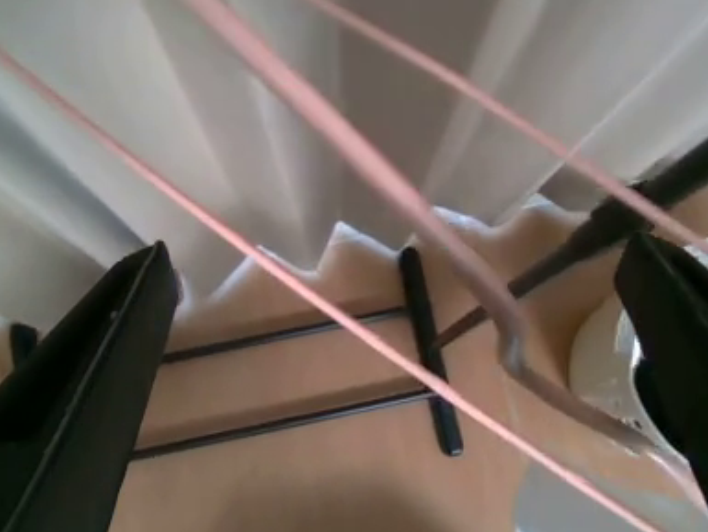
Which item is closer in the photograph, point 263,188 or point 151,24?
point 151,24

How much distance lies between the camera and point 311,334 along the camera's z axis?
1.154 metres

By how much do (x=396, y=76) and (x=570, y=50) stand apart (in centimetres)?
16.1

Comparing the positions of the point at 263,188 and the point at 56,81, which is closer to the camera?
the point at 56,81

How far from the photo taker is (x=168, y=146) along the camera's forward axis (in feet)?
2.130

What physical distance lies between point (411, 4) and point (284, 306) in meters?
0.763

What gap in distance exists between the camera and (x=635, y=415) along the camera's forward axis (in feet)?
2.777

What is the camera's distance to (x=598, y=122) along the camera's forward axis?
2.146 ft

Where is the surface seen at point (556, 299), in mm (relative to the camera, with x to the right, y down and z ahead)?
(401, 66, 1190)

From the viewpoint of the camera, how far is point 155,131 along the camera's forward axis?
0.612 metres

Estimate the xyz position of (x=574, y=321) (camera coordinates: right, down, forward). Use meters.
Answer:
(0.432, 0.109, 1.173)

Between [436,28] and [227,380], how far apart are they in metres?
0.803

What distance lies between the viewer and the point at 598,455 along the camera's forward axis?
3.587ft

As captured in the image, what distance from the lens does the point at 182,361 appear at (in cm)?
113.0

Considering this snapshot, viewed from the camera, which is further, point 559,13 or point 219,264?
point 219,264

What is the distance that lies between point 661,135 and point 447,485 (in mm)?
687

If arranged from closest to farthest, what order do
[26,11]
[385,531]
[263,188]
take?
[26,11]
[263,188]
[385,531]

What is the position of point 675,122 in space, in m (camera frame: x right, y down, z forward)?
(0.372, -0.166, 0.694)

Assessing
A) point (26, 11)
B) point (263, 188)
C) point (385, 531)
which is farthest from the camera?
point (385, 531)

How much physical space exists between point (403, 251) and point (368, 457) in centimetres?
39.7

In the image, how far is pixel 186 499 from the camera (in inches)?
41.55

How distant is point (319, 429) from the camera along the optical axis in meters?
1.099

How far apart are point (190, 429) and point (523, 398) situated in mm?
624
